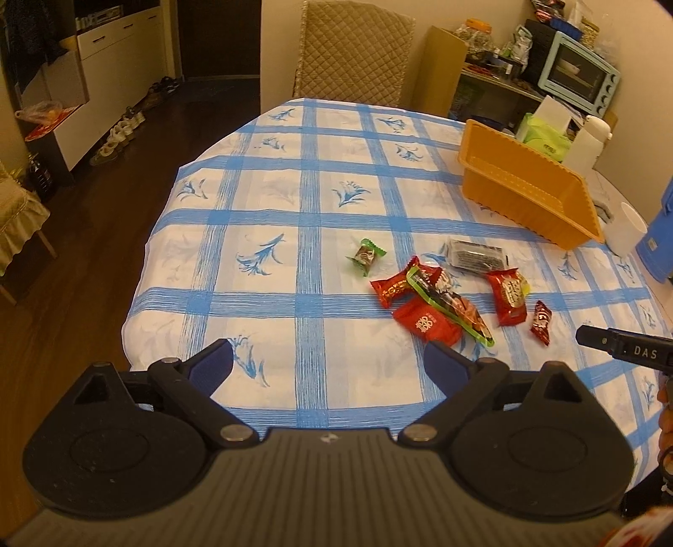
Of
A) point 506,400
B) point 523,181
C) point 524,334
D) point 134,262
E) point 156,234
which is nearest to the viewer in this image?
point 506,400

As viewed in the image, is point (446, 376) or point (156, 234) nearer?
point (446, 376)

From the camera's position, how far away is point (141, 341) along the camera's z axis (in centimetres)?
26.3

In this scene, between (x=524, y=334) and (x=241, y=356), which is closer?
(x=241, y=356)

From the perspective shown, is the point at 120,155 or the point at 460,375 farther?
the point at 120,155

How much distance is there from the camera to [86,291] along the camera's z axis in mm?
1079

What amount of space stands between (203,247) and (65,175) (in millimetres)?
1918

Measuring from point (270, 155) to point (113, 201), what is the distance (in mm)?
1474

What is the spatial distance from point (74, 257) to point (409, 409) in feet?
5.319

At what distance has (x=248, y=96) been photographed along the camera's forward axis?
90.41 inches

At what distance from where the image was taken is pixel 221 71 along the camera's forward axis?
2.536m

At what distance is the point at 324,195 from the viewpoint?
41.4 cm

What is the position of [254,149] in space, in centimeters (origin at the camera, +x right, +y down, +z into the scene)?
(-11.9, -18.7, 47.0)

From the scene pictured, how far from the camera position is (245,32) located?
2.216m

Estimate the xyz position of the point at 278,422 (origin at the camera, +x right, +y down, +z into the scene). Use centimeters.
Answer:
(-4.1, 13.0, 23.6)

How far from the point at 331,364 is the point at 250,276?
12.6 centimetres

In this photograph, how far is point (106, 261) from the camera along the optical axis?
46.79 inches

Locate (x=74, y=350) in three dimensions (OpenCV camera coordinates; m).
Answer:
(-1.018, 0.339, 0.913)

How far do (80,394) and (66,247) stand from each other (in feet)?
5.621

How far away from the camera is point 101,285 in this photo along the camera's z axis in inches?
43.80

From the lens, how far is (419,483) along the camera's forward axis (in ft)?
0.146

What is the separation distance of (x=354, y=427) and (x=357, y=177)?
1.110 feet

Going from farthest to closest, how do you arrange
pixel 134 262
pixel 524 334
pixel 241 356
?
pixel 134 262
pixel 524 334
pixel 241 356
